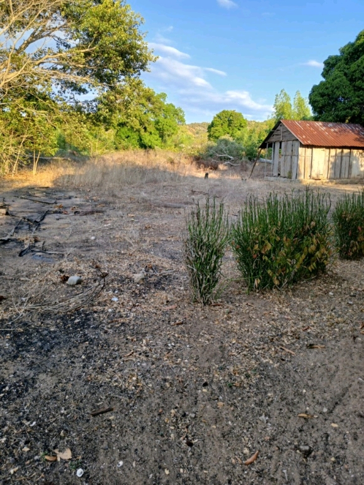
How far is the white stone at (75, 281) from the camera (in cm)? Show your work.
Endpoints: (66, 281), (82, 279)
True size ≈ 17.9 cm
Apparent size = √((82 − 66)² + (281 − 279)²) = 16 px
Focal length ≈ 350 px
Depth = focal length × true size ÷ apparent size = 350 × 17.9 ÷ 16 = 391.6 cm
